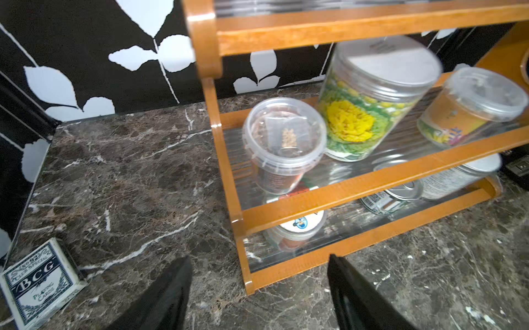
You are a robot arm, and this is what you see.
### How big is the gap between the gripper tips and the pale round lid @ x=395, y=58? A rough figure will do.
7 inches

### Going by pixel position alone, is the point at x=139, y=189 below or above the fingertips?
above

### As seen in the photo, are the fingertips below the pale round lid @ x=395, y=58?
yes

